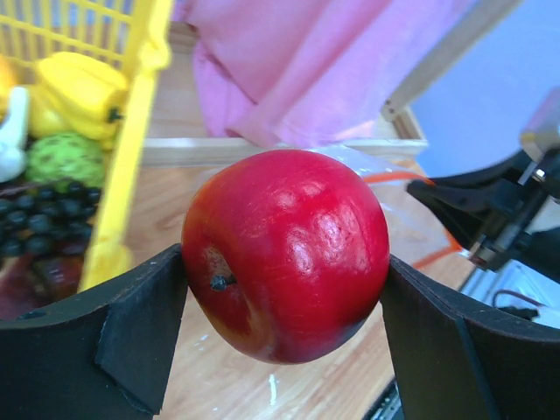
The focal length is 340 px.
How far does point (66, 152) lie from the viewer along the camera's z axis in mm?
349

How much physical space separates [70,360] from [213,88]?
1.836ft

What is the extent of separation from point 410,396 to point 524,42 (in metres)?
0.702

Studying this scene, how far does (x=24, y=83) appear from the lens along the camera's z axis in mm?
387

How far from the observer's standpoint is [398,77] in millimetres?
326

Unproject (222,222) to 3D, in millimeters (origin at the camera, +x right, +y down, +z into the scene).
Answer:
(-19, 3, 105)

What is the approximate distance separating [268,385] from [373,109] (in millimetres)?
348

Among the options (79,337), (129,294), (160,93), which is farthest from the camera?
(160,93)

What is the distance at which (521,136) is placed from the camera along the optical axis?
7.14 inches

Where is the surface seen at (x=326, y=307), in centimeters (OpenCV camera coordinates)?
(1.2, 2.8, 10.2)

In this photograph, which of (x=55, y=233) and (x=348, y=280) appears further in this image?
(x=55, y=233)

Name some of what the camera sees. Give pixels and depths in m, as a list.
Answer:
- apple (287, 254): 0.099 m

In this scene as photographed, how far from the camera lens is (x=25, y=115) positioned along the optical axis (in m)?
0.348

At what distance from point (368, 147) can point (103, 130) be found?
1.438 ft

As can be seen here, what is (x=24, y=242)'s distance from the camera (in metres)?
0.310

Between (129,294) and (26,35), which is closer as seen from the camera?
(129,294)

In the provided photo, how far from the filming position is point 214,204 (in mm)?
109

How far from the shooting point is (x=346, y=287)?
0.105 m
